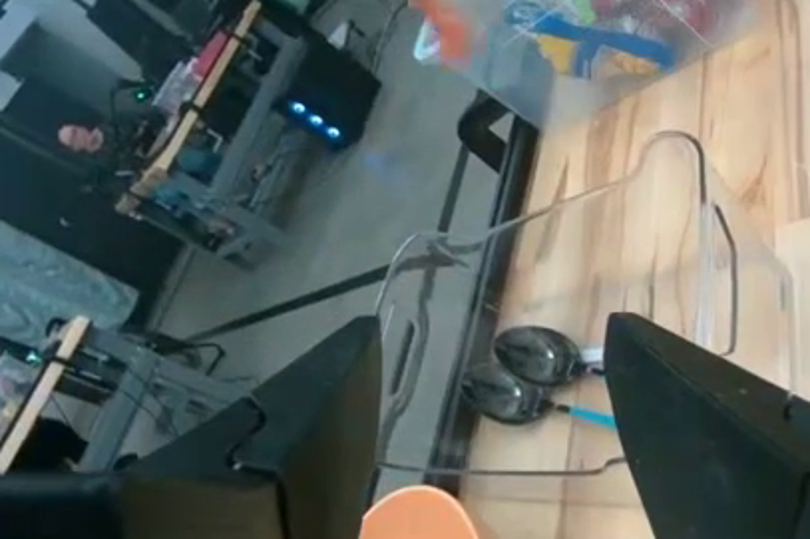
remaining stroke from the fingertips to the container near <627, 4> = 0.42 meters
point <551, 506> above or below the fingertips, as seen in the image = below
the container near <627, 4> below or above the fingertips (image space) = above
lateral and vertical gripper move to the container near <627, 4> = 0.13 meters to the right and 0.05 meters up
